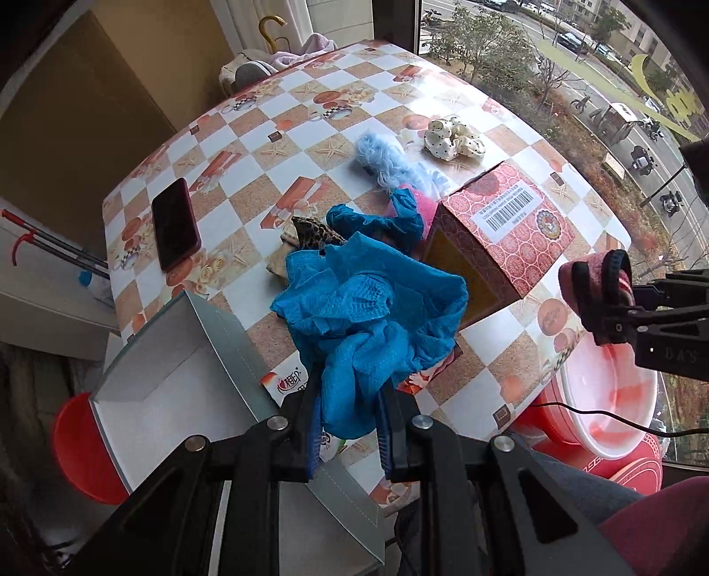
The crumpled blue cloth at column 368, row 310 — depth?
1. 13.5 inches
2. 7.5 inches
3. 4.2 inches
3. 4.2 inches
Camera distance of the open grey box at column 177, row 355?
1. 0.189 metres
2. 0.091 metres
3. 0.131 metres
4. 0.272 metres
4. 0.272 metres
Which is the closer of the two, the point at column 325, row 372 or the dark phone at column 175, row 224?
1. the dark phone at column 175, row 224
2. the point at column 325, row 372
2. the point at column 325, row 372
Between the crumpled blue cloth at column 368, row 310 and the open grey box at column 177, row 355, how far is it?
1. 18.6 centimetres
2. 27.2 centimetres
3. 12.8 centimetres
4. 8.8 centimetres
2. 27.2 centimetres
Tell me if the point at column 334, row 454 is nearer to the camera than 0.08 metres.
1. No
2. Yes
1. No
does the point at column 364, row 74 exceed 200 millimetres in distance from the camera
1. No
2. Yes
2. Yes
